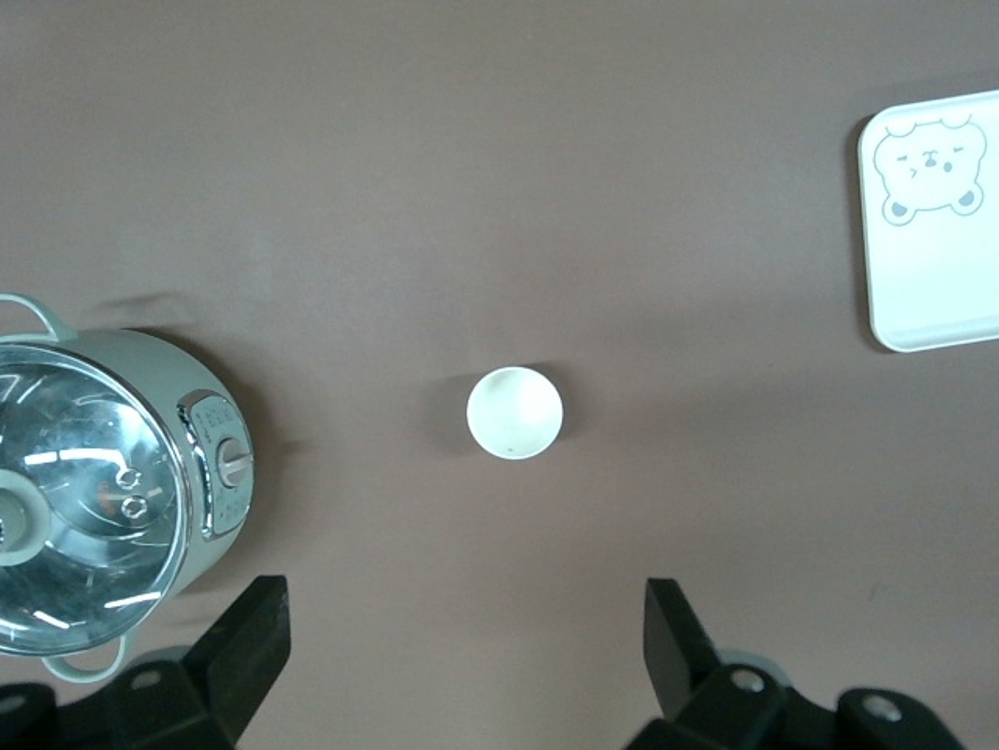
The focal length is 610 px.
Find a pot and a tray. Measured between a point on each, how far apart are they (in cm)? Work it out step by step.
Pot: pixel (127, 452), depth ≈ 51.8 cm
Tray: pixel (931, 152), depth ≈ 54.8 cm
Difference across the image ≈ 76.4 cm
Depth difference = 54.8 − 51.8 = 3.0 cm
Straight-line distance = √(difference across the image² + depth difference²) = √(76.4² + 3.0²) = 76.5 cm
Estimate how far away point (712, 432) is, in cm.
58.1
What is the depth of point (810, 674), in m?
0.613
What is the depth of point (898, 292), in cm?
56.3
